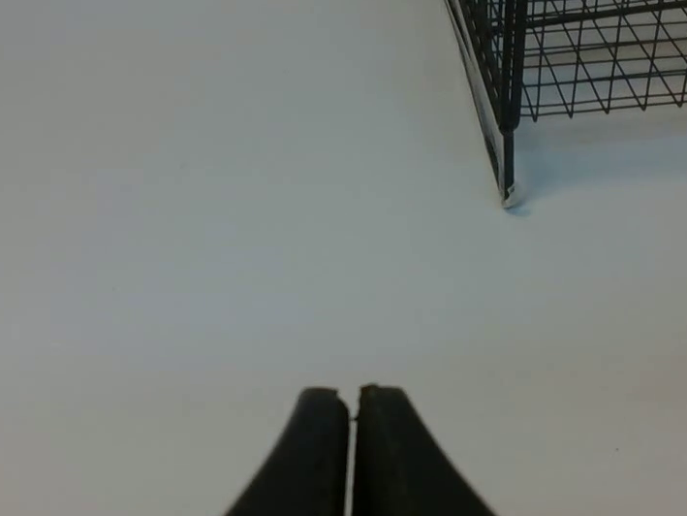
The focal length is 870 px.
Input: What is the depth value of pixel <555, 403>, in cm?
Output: 27.5 cm
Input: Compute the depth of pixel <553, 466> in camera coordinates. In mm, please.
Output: 259 mm
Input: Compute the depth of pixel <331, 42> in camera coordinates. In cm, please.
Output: 45.1 cm
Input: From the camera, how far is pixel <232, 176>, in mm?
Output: 375 mm
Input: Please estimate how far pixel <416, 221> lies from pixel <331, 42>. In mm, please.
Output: 150 mm
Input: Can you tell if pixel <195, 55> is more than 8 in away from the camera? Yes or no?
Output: yes
